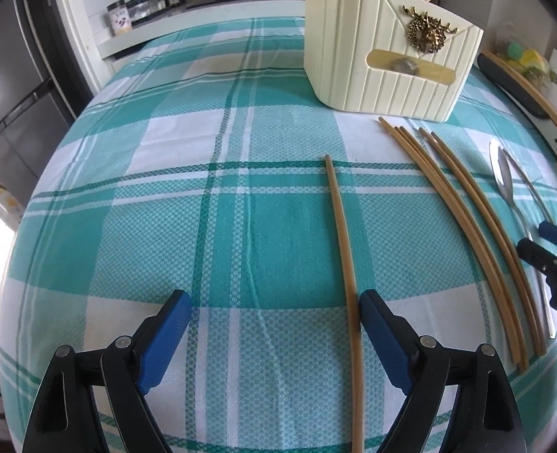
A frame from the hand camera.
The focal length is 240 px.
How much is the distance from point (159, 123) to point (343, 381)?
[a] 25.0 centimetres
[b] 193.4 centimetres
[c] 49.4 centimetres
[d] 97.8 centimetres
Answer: a
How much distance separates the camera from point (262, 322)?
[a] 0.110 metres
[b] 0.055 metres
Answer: a
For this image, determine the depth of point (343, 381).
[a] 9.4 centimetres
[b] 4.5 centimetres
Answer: a
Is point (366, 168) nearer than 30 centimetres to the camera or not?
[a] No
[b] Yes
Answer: b
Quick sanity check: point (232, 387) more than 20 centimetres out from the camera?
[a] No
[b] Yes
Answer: a
